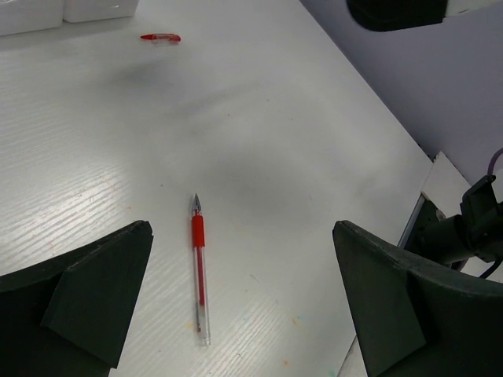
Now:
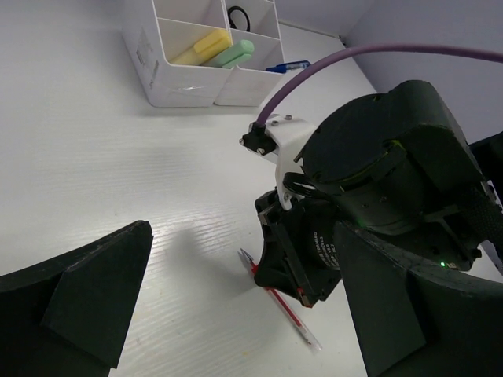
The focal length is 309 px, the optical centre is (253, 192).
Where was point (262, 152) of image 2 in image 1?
moved
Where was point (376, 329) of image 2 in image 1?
on the gripper
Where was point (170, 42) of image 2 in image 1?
out of view
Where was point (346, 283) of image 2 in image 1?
on the gripper
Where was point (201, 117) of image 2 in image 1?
[50, 45]
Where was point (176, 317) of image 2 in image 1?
hidden
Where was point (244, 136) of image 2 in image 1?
moved
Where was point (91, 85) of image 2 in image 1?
out of view
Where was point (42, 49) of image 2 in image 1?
out of view
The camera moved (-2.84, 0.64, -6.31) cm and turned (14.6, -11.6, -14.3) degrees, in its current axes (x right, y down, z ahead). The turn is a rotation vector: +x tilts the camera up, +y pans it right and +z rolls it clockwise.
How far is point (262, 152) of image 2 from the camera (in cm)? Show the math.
In image 1: it moved, so can't triangulate
Depth by eye ≈ 24.6 cm
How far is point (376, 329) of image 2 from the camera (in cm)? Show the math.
In image 1: it moves with the camera, so can't triangulate
Depth by eye ≈ 10.1 cm
